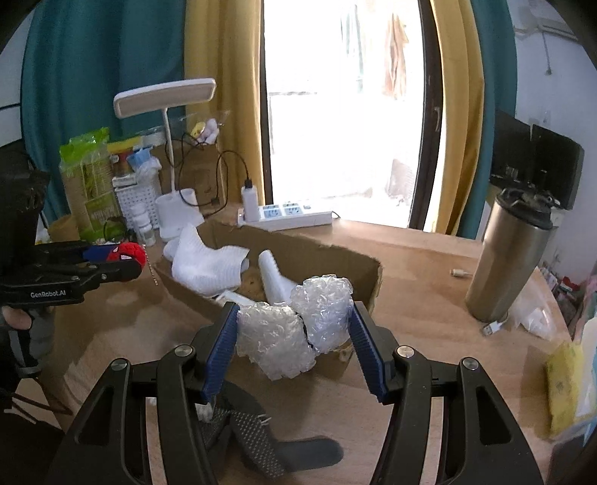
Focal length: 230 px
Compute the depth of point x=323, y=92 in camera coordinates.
approx. 136.0 centimeters

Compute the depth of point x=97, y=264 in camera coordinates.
approx. 14.1 centimeters

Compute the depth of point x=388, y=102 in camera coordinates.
approx. 128.9 centimeters

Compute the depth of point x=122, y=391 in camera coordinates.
approx. 4.4 centimeters

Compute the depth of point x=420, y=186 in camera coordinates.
approx. 109.9 centimeters

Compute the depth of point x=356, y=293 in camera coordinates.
approx. 28.0 centimeters

